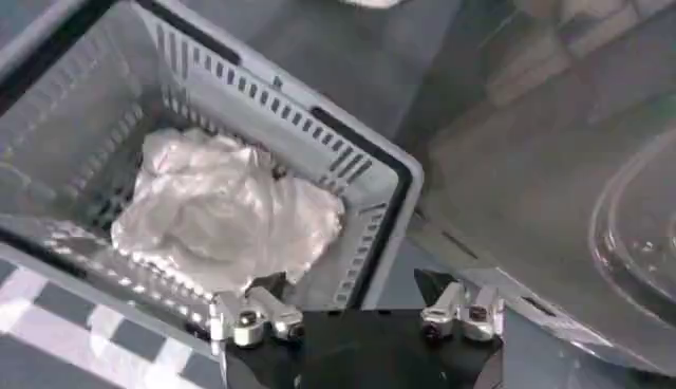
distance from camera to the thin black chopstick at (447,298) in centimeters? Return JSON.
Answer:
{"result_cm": null}
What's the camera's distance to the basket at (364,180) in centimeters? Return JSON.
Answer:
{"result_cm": 46.2}
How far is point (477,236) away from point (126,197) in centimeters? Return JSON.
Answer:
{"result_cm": 50.1}
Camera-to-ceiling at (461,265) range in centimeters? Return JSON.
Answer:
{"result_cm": null}
